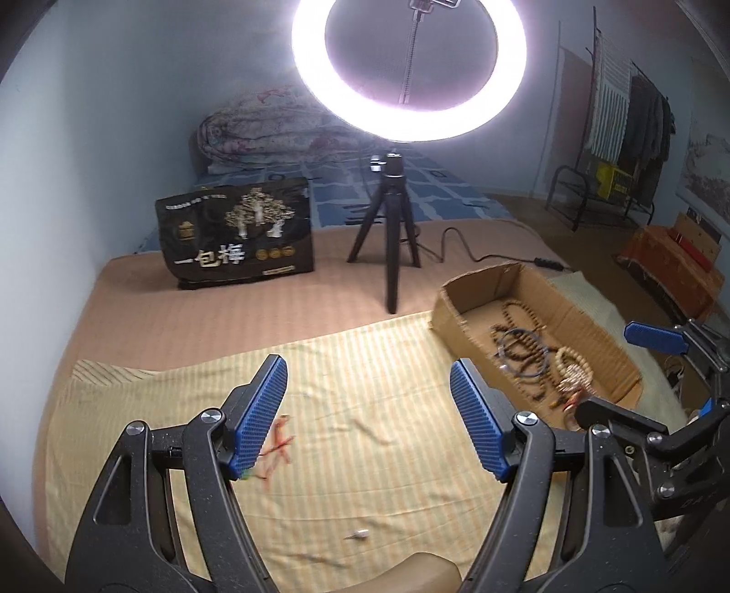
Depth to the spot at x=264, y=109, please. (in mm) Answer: Depth: 823 mm.
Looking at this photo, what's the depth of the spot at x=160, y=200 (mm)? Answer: Around 309 mm.
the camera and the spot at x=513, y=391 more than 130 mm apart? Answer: yep
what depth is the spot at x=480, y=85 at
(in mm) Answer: It's 231 mm away.
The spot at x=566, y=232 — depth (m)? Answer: 1.448 m, roughly.
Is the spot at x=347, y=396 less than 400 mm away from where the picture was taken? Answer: yep
